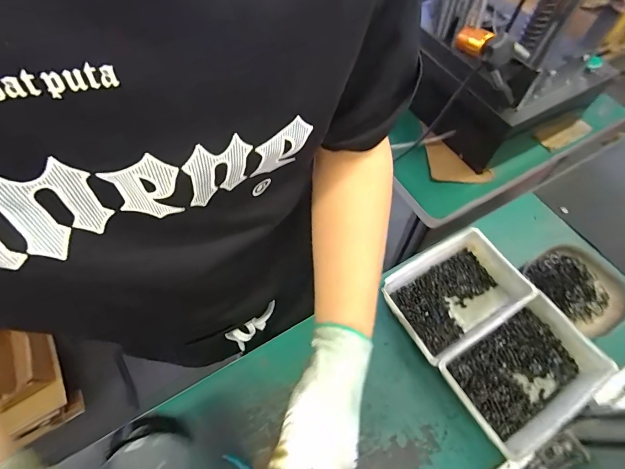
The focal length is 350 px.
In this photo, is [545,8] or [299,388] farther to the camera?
[545,8]

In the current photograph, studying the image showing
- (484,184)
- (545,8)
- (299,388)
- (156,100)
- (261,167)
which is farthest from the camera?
(484,184)

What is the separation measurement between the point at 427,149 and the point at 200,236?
22.59 inches

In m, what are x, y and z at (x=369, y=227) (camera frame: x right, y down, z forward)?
(0.054, -0.007, 0.327)

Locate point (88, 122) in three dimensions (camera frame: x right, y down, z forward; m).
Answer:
(-0.101, -0.051, 0.158)

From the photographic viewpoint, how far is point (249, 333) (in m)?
0.466

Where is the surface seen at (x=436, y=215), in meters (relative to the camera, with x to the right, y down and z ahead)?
(0.231, -0.035, 0.646)

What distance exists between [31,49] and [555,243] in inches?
28.05

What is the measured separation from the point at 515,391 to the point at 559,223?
0.322m

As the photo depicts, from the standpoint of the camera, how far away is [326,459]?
0.260 meters

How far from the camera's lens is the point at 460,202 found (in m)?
0.658

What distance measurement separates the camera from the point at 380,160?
338mm

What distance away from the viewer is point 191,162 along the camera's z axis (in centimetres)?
19.5

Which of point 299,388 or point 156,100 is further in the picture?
point 299,388

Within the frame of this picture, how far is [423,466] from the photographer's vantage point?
454 mm

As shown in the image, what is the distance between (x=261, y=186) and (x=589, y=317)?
547 millimetres

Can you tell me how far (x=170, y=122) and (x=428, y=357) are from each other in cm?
44.1

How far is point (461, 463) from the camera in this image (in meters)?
0.455

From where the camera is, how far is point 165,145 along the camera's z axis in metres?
0.180

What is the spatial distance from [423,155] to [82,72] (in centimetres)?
65.0

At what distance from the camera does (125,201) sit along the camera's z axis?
0.213m

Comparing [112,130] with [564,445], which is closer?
[112,130]

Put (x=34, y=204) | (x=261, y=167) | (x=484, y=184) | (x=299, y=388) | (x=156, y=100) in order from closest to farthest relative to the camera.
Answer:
(x=156, y=100)
(x=34, y=204)
(x=261, y=167)
(x=299, y=388)
(x=484, y=184)
